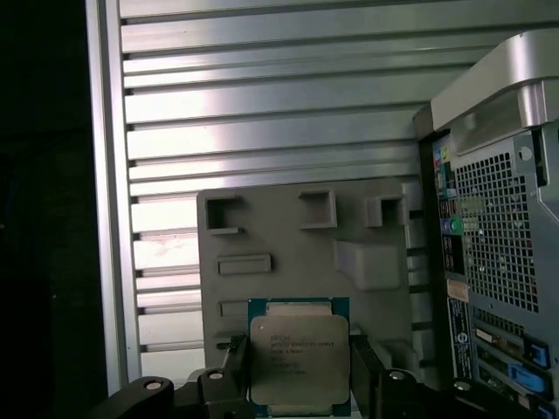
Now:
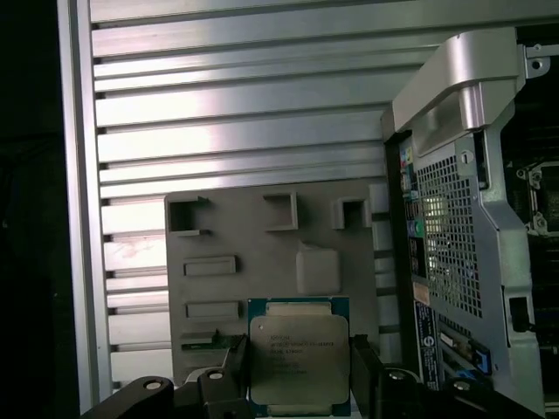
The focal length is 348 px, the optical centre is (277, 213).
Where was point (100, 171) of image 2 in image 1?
[129, 168]
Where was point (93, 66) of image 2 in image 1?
[123, 62]
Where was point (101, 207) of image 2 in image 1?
[131, 205]
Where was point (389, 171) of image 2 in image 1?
[423, 170]
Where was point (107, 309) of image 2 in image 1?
[137, 309]
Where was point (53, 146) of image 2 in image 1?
[53, 145]
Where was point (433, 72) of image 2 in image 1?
[488, 71]
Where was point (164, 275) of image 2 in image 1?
[196, 274]
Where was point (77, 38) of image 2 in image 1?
[106, 34]
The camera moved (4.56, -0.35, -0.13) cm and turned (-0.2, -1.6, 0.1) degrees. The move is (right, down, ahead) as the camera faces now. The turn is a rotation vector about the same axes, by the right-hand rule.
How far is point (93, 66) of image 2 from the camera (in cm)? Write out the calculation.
In image 1: (123, 62)
Lens distortion: small
Without the rotation = (123, 62) rotated by (0.2, 1.6, -0.1) degrees = (134, 63)
Shift in x = 134 - 93 = 41 px
Pixels from centre = 134 - 277 = -143 px
Depth = (focal length * move right - pixels from centre * move ahead) / shift = (348 * 4.56 - (-143) * (-0.13)) / 41 = (1586.88 - 18.59) / 41 = 1568.29 / 41 = 38.3 cm
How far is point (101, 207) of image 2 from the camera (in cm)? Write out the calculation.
In image 1: (131, 205)
Lens distortion: small
Without the rotation = (131, 205) rotated by (0.2, 1.6, -0.1) degrees = (142, 204)
Shift in x = 142 - 101 = 41 px
Pixels from centre = 142 - 277 = -135 px
Depth = (focal length * move right - pixels from centre * move ahead) / shift = (348 * 4.56 - (-135) * (-0.13)) / 41 = (1586.88 - 17.55) / 41 = 1569.33 / 41 = 38.3 cm
